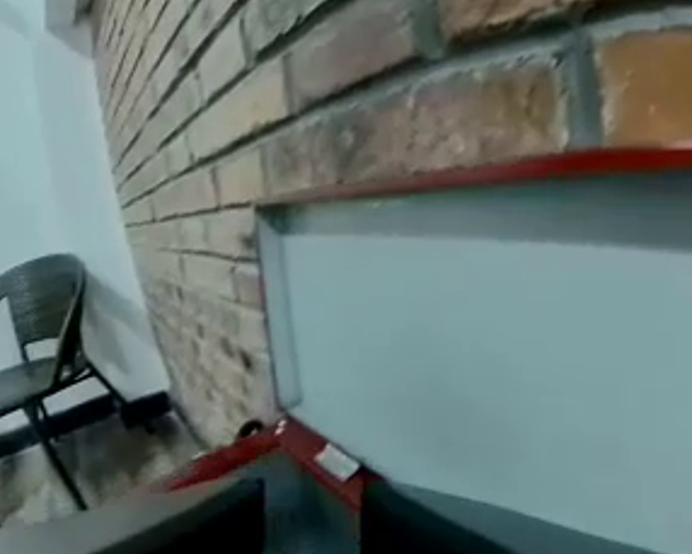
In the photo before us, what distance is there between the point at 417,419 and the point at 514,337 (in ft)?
0.263

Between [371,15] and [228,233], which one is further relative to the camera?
[228,233]

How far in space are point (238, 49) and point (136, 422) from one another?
1.332 m

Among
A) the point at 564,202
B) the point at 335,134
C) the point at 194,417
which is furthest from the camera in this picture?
the point at 194,417

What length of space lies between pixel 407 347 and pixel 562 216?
4.37 inches

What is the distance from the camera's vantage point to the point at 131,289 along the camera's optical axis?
1.135 metres

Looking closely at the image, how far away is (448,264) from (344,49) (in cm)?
14.5

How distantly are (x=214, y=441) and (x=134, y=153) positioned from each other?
732 mm

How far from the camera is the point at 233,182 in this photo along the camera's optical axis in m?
0.366

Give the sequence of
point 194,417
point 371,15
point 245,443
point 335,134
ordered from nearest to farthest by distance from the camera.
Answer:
point 371,15 → point 335,134 → point 245,443 → point 194,417

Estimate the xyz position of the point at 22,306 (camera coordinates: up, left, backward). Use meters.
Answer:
(-0.074, 1.020, -0.907)

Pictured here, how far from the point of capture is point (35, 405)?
2.127ft

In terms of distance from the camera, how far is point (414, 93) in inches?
7.15

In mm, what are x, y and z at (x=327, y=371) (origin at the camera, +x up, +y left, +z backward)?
(-72, 14, -273)

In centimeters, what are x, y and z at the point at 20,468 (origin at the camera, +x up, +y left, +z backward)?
(-66.8, 115.7, -90.8)

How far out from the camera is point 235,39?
0.296m

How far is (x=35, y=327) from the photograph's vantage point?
3.012ft

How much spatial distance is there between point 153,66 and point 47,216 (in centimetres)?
82.3

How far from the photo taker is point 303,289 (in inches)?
11.54

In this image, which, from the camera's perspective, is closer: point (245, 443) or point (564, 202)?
point (564, 202)

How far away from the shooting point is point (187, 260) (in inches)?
22.64

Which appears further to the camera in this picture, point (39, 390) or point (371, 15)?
point (39, 390)

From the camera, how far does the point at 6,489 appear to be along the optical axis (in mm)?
795
